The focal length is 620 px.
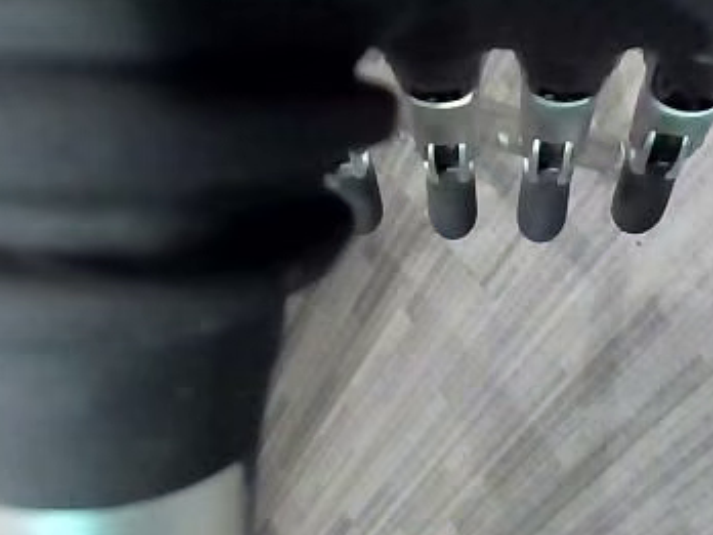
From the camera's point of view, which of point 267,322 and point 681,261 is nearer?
point 267,322

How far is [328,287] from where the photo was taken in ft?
3.351

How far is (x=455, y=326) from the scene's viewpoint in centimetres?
82.6

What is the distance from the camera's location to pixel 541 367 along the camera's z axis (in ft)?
2.381

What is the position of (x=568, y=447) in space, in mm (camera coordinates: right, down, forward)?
(254, 215, 699)

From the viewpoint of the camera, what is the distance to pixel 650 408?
2.037ft

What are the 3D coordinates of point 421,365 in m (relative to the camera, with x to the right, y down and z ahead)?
(0.093, 0.139, 0.874)

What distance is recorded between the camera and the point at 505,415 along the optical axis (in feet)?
2.519

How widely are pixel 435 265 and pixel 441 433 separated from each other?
0.238 meters

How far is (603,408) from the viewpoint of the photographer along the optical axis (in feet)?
2.181

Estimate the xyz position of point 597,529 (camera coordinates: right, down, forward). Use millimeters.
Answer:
(283, 308, 670)

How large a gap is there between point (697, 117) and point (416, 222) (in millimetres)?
757

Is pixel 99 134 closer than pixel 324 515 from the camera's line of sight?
Yes

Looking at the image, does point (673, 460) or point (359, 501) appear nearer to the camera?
point (673, 460)

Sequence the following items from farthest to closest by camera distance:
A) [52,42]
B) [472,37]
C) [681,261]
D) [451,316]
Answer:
[451,316] > [681,261] > [472,37] > [52,42]

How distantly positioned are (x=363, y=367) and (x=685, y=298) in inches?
20.00

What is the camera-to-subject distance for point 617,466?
2.137 feet

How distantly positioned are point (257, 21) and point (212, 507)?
0.049 meters

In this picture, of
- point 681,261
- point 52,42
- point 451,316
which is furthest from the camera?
point 451,316

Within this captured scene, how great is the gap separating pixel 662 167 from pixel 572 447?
63.2 centimetres

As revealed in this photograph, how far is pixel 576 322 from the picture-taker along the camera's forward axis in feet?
2.264

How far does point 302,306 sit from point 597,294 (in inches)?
21.41

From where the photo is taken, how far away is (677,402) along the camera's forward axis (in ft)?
1.969
